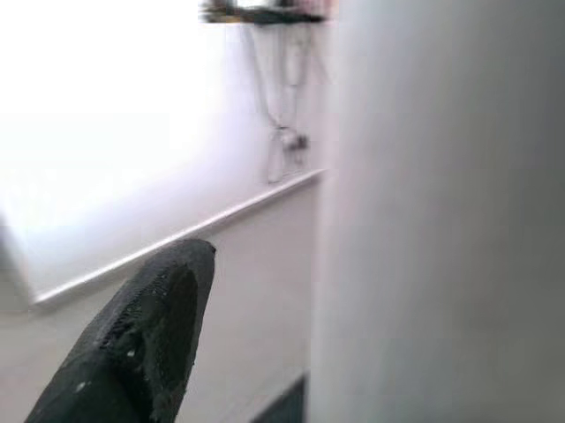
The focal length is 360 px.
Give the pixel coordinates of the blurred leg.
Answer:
(441, 211)

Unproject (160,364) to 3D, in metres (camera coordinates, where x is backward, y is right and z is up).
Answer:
(-0.069, -0.024, -0.030)

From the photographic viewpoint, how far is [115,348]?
63mm

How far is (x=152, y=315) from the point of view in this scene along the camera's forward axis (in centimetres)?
6.9

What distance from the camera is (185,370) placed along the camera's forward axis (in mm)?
79

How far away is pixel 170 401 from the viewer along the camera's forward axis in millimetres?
71

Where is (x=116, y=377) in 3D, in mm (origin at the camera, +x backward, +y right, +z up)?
(-62, -29, -29)

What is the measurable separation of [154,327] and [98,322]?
0.035ft

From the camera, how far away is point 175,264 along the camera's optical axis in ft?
0.27

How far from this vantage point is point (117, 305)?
0.07 metres

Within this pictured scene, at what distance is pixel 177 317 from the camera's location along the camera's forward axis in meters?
0.08

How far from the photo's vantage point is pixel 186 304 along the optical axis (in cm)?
7.9
